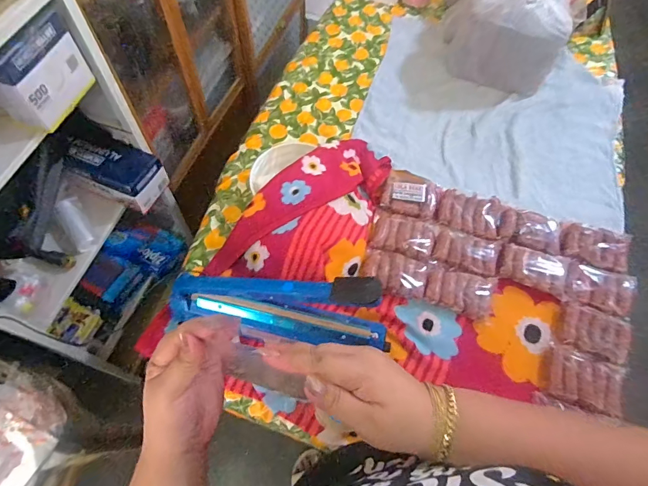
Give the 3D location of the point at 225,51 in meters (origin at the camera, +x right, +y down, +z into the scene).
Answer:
(-0.325, -0.630, 1.275)

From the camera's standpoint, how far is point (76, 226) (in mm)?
897

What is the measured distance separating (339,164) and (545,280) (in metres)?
0.490

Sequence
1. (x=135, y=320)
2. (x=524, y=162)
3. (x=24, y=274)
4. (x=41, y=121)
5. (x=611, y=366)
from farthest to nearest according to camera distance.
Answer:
(x=135, y=320) > (x=524, y=162) > (x=24, y=274) > (x=611, y=366) > (x=41, y=121)

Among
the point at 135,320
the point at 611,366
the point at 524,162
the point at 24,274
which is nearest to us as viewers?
the point at 611,366

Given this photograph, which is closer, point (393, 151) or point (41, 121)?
point (41, 121)

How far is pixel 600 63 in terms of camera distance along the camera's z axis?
45.87 inches

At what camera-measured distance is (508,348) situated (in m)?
0.758

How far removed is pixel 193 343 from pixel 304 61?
993 millimetres

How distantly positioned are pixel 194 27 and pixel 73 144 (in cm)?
51.4

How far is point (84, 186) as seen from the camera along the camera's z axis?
89.8cm

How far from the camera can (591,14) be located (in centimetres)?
120.0

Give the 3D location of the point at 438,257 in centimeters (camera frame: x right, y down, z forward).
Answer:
(24.1, 3.0, 81.7)

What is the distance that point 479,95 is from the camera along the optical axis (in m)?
1.088

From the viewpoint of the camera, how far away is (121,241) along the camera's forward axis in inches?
43.90

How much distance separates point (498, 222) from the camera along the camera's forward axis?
2.855ft

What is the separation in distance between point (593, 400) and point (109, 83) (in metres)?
1.103

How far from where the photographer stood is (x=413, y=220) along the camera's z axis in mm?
852

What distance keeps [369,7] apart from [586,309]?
1.044 meters

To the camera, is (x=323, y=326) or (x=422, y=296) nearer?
(x=323, y=326)

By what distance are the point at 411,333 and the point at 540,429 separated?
0.419m

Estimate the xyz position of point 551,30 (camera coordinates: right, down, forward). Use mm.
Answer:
(546, -509, 938)

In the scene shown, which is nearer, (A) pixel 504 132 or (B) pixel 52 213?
(B) pixel 52 213
